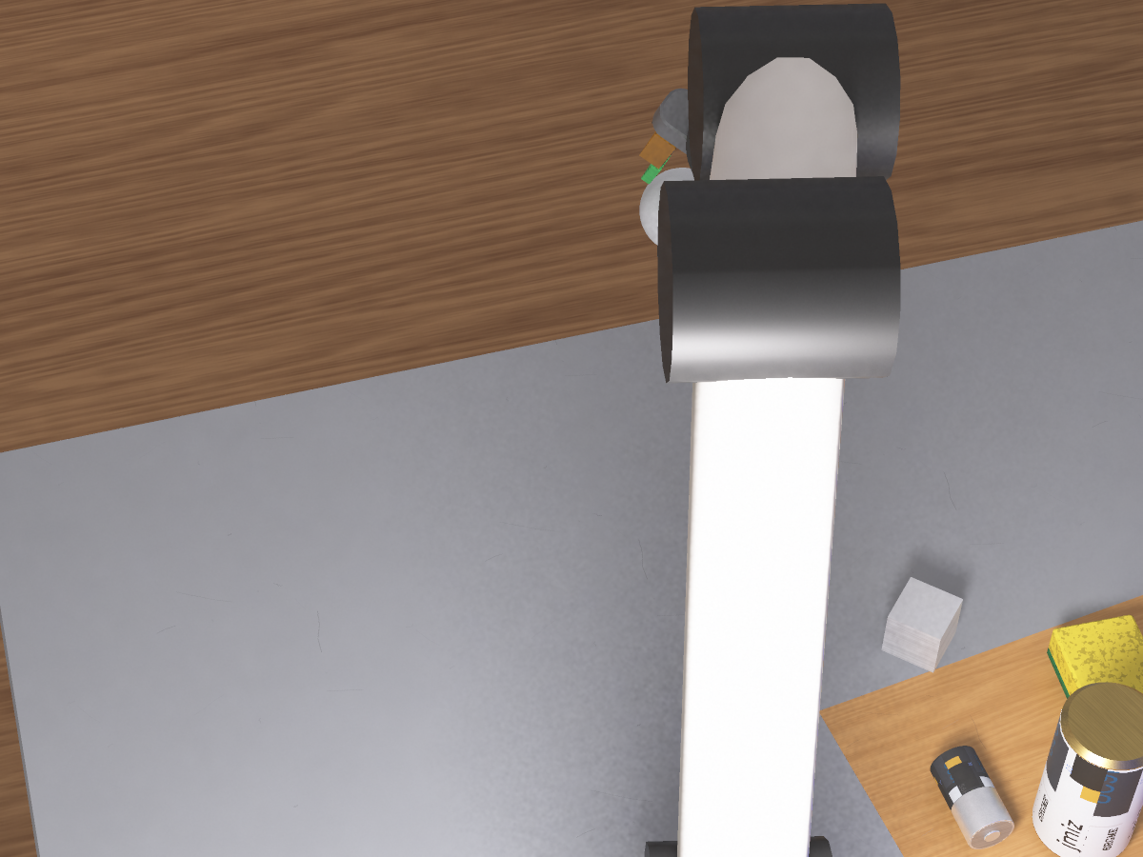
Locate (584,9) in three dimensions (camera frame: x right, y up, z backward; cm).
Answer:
(1.7, 54.8, -307.3)

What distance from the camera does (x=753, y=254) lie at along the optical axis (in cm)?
102.5

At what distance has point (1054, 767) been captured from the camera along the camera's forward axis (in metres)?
1.501

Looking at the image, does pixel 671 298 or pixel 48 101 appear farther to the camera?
pixel 48 101

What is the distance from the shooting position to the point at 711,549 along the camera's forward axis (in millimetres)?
1127

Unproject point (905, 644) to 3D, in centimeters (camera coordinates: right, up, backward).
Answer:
(23.3, -15.0, -164.1)

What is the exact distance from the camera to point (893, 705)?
5.347 ft

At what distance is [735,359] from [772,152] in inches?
4.57

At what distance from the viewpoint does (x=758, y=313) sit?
1027 mm

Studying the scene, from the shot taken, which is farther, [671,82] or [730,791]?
[671,82]

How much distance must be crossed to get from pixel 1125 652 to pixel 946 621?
0.411ft

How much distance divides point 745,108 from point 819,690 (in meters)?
0.297

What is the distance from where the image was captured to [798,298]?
102.7 centimetres

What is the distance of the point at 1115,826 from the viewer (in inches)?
59.45

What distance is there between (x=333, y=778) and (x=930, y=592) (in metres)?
0.432

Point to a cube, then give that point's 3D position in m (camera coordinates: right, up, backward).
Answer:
(922, 625), at (0.242, -0.136, -1.626)

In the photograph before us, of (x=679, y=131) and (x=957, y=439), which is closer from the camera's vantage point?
(x=679, y=131)

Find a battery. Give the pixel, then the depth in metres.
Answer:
(972, 797), 1.544 metres

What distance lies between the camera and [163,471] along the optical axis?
5.780 feet
